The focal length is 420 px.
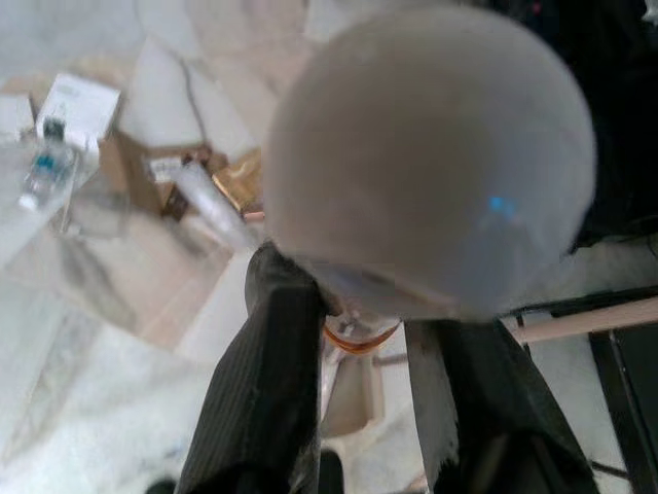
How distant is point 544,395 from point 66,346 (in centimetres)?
81.9

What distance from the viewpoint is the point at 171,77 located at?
93.0 cm

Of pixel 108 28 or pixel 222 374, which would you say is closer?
pixel 222 374

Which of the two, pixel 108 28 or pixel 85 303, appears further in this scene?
pixel 108 28

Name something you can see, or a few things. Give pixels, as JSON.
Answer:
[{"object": "small clear bottle", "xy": [46, 170]}]

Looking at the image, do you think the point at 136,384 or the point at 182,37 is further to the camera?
the point at 182,37

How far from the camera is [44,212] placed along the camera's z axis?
29.62 inches

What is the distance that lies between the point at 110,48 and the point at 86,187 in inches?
12.83

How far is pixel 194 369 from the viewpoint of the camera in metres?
0.774

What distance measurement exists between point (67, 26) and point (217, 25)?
0.315 meters

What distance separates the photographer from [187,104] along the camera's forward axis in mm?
926

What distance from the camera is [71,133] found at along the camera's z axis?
0.784 meters

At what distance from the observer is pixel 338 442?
32.94 inches

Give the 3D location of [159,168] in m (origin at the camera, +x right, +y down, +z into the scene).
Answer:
(-0.342, -0.149, 0.850)

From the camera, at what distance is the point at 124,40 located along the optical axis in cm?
91.5

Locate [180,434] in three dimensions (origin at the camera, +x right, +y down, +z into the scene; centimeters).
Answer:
(-26.1, 33.7, 73.4)

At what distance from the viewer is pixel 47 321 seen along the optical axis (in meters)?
0.710

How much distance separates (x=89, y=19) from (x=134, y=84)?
0.564 ft
